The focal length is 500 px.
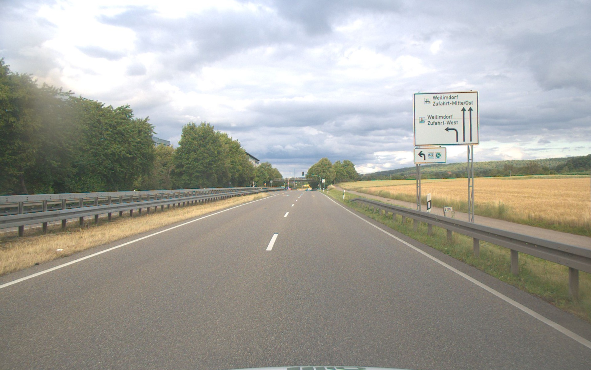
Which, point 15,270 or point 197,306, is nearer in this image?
point 197,306

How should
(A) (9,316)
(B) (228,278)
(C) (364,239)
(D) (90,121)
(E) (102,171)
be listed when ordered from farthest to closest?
(E) (102,171), (D) (90,121), (C) (364,239), (B) (228,278), (A) (9,316)

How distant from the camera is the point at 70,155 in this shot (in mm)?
39419

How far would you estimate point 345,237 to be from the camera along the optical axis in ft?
47.1

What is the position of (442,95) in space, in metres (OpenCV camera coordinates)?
(5.54, -3.20, 19.37)

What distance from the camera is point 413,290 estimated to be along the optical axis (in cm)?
714

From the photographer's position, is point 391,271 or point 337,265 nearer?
point 391,271

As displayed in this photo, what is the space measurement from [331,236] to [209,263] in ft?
18.5

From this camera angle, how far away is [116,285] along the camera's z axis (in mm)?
7319

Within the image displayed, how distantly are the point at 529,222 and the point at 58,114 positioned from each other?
3467 centimetres

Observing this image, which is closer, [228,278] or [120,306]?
[120,306]

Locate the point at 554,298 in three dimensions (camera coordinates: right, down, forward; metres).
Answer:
(3.65, 1.59, 7.14)

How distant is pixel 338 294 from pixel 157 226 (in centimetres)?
1115

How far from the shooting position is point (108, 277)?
796cm

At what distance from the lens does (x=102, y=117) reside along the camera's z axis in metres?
51.5

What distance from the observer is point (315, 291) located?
279 inches

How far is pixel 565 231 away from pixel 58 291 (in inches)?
900

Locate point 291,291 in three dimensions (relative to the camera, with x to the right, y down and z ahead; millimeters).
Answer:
(-124, 1493, 7136)

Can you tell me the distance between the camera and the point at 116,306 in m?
6.11

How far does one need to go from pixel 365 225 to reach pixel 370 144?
10.5 ft

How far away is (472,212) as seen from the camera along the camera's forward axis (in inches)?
1444

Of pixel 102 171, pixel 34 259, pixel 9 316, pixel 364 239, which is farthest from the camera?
pixel 102 171

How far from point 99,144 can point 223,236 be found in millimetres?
40141
